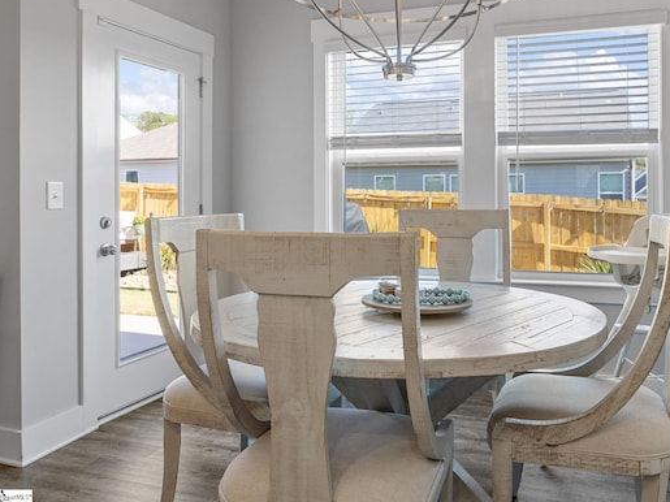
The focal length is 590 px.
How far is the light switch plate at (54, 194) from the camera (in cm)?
263.7
